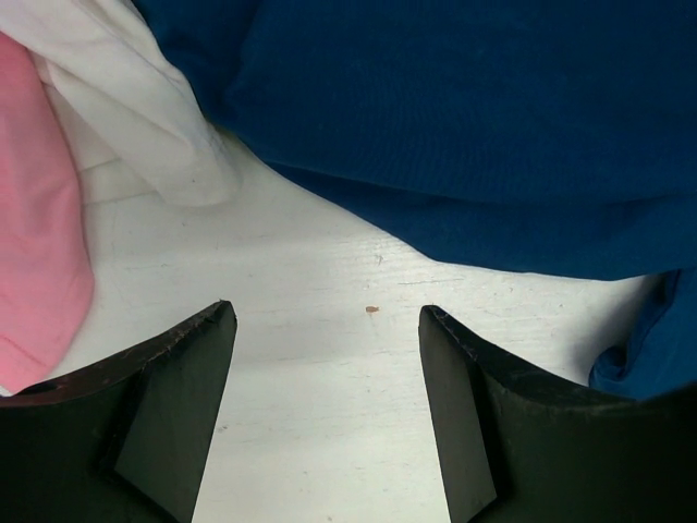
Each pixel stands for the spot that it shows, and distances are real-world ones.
the spot at pixel (x=513, y=405)–the spot at pixel (x=427, y=90) distance	148 mm.
line length the spot at pixel (x=552, y=120) to the spot at pixel (x=417, y=165)	57 mm.
estimated 3D distance, the spot at pixel (x=611, y=309) to the spot at pixel (x=526, y=501)	215 mm.
the spot at pixel (x=112, y=323) depth (from camera)	231 mm.
the spot at pixel (x=427, y=90) range from camera	179 mm.
the spot at pixel (x=611, y=309) camera depth	243 mm.
distance from camera to the spot at pixel (x=526, y=501)	68 mm.
